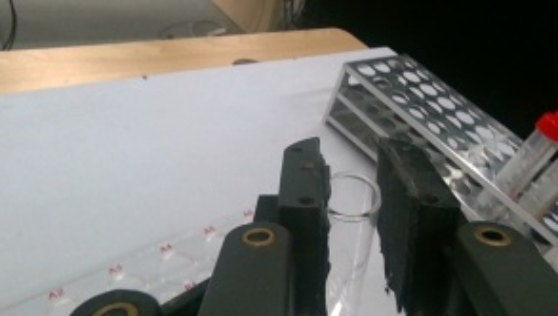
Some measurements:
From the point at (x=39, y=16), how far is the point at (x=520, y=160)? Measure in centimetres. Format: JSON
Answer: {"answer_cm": 197.8}
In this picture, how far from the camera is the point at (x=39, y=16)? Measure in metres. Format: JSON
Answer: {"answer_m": 1.780}
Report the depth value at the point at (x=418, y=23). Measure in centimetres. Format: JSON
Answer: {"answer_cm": 120.3}
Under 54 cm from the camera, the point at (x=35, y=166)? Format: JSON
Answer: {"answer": true}
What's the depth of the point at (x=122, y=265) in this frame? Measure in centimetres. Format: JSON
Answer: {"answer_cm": 19.0}
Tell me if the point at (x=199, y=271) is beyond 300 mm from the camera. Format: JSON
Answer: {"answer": false}
